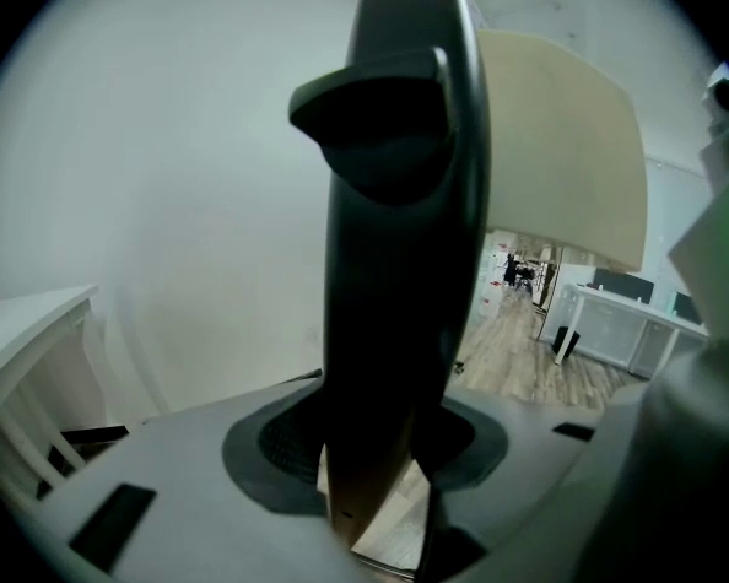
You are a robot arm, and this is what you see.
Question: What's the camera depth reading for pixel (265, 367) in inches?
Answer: 32.8 in.

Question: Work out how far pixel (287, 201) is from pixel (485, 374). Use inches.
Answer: 67.9 in.

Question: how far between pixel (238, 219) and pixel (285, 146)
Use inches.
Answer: 13.6 in.

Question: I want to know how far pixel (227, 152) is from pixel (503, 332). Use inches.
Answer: 112.9 in.

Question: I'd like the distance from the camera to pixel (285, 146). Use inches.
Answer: 23.0 in.

